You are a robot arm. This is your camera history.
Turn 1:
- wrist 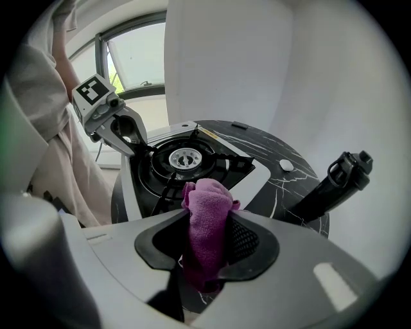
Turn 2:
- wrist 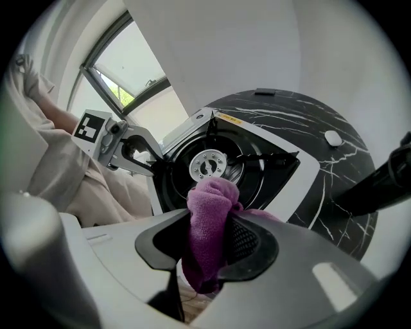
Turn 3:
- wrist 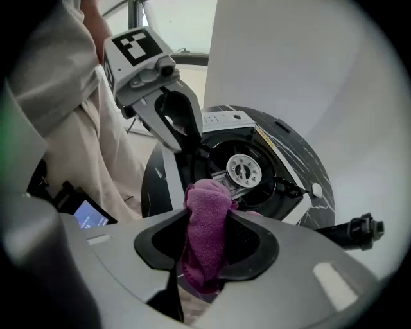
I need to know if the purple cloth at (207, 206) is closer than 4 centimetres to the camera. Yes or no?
no
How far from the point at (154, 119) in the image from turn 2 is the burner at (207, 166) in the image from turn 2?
134.3 centimetres
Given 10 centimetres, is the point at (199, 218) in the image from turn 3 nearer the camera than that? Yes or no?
yes
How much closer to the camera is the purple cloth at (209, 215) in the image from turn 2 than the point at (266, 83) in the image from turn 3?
43.4 centimetres
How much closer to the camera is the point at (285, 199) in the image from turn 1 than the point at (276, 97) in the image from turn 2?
12.0 centimetres
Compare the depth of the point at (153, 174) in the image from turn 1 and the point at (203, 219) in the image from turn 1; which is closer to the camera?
the point at (203, 219) in the image from turn 1
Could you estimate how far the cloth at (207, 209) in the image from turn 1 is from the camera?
8.4 centimetres
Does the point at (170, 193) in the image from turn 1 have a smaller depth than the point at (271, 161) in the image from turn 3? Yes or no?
yes
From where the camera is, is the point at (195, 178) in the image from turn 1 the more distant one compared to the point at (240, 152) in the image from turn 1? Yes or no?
no
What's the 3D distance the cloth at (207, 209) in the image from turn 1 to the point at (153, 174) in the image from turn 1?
12.5 centimetres
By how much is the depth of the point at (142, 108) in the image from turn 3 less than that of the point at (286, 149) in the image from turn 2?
2.1 centimetres
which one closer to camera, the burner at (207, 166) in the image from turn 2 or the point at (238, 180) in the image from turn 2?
the point at (238, 180) in the image from turn 2
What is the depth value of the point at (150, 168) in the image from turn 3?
23.9 centimetres
